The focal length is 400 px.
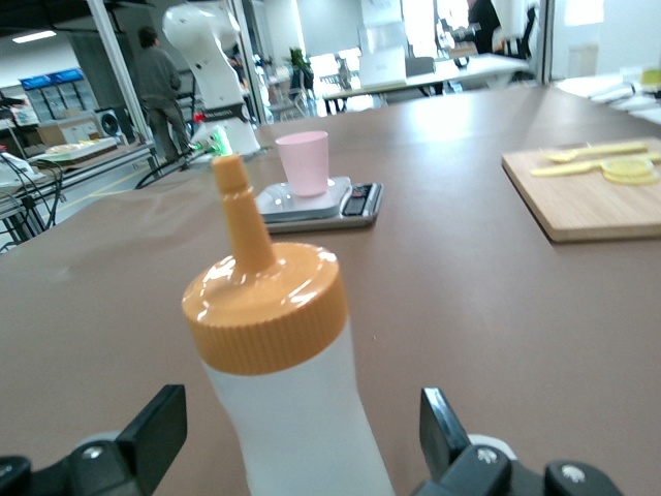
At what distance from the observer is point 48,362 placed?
389 millimetres

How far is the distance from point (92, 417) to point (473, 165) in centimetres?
68.2

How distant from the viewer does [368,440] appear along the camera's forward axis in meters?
0.160

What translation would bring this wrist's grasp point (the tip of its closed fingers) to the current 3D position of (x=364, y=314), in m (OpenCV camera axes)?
(0.040, 0.001, 0.211)

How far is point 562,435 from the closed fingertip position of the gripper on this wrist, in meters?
0.170

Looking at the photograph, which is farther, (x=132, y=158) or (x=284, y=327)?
(x=132, y=158)

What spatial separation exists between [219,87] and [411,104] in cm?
80.9

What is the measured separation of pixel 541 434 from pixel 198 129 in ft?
3.740

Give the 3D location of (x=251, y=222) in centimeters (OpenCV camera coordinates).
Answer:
(-2.5, -0.8, 12.4)

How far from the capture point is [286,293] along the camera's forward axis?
0.373 ft

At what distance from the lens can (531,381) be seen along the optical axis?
10.78 inches

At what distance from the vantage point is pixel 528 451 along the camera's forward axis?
0.229 m

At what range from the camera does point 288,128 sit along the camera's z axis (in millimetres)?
1522

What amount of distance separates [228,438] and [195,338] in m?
0.183

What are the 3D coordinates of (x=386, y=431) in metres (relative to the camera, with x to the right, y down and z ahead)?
(0.035, 0.117, 0.257)

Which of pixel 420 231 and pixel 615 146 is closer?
pixel 420 231

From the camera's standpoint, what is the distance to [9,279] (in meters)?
0.597

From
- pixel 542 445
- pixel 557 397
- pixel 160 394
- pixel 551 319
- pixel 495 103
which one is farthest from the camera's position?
pixel 495 103

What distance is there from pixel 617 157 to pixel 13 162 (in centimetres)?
178.9

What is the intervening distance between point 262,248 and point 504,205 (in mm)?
502

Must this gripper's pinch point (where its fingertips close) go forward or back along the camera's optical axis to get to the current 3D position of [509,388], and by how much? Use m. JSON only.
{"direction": "forward", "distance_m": 0.108}

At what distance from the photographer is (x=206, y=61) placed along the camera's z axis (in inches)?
41.07

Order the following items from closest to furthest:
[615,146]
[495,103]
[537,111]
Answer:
[615,146]
[537,111]
[495,103]

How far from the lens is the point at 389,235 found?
0.524m

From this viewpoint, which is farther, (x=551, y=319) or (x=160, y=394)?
(x=551, y=319)

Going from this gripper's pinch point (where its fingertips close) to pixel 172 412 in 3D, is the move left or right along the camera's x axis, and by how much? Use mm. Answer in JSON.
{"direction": "left", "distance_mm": 45}

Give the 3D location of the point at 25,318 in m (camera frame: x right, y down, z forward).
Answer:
(-0.371, 0.083, 0.476)
